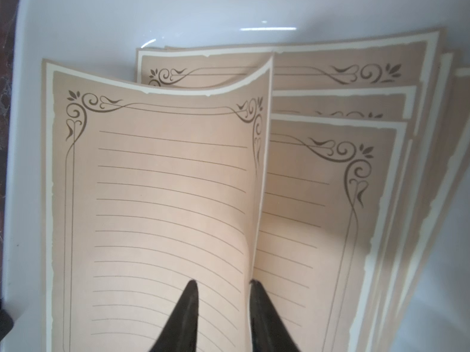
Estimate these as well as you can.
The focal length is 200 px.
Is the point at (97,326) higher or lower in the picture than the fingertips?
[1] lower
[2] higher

1

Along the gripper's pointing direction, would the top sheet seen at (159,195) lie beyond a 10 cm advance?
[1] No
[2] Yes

1

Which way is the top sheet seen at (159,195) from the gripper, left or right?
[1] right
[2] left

2

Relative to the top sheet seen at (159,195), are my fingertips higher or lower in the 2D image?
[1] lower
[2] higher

1

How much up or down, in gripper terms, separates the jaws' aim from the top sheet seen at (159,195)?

0.4 cm up

